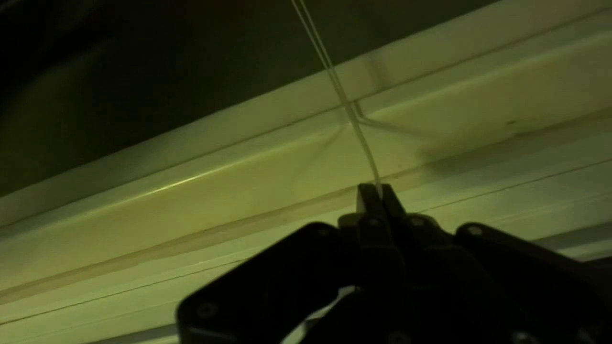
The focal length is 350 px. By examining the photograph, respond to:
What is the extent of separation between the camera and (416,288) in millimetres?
99

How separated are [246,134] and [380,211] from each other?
0.344 ft

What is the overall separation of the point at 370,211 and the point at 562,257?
0.06 m

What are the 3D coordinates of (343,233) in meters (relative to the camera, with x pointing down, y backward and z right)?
(0.022, -0.129, 0.013)

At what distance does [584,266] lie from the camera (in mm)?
104

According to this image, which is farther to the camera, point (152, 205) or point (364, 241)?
point (152, 205)

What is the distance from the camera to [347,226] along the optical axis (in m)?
0.14

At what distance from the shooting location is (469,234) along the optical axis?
118 millimetres

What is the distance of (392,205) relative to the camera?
14.5cm

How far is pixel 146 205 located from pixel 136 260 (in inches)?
1.99

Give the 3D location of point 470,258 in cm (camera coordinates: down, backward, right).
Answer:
(2.4, -9.9, 4.6)

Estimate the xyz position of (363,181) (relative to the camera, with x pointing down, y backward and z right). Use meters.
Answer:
(0.005, -0.205, 0.032)

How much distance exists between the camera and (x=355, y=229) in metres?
0.13

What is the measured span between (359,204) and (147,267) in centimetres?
18.0

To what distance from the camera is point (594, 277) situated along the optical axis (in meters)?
0.10

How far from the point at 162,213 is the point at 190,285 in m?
0.06

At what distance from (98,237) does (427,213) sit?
0.22 metres

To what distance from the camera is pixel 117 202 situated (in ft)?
0.77

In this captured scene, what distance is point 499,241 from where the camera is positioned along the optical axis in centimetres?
11.5
